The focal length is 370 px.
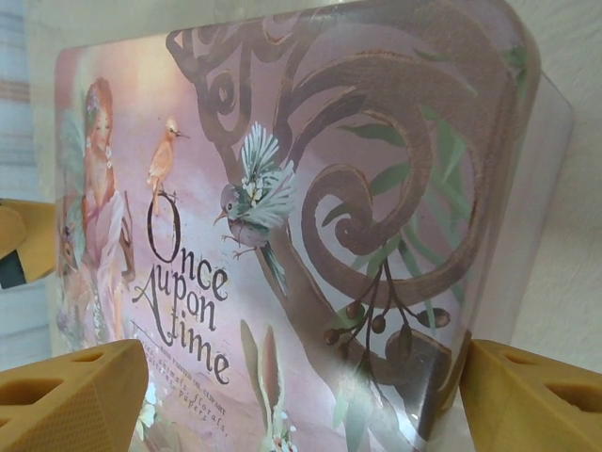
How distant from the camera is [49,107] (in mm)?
507

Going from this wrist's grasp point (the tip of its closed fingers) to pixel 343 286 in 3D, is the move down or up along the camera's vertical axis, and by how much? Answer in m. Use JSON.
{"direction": "up", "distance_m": 0.020}

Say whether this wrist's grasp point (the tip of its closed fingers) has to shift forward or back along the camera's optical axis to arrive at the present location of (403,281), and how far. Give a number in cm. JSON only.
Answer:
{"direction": "back", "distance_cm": 2.1}

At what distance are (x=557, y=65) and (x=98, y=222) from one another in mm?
202

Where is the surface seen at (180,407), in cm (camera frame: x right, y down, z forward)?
(-4.5, 7.0, 14.1)

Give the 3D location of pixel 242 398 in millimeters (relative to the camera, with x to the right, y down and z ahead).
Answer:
(-17, 54, 113)

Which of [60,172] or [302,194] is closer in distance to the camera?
[302,194]

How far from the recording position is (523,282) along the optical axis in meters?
0.129

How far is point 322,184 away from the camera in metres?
0.085

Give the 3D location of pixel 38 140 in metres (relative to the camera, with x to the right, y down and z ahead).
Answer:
(-0.398, -0.127, 0.561)

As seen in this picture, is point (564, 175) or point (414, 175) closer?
point (414, 175)

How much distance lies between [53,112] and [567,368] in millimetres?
601

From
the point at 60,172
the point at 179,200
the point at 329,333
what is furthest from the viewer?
the point at 60,172

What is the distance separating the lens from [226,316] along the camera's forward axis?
0.116 m

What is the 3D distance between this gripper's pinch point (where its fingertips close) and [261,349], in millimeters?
16

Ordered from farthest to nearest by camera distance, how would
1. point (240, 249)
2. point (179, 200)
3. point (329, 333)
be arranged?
point (179, 200), point (240, 249), point (329, 333)

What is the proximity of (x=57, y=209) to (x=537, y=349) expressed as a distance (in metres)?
0.258

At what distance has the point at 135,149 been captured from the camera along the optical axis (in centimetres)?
14.9

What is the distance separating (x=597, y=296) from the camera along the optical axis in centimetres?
12.0

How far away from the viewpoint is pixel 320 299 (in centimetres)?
8.8

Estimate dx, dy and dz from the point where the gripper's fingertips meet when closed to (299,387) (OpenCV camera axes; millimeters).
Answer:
(0, 8, 1)

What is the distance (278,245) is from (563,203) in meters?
0.099

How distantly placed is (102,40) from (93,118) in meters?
0.252

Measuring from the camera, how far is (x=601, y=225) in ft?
0.386

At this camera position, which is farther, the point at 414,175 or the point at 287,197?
the point at 287,197

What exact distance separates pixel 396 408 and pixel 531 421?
24mm

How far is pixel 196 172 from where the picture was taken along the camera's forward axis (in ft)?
0.398
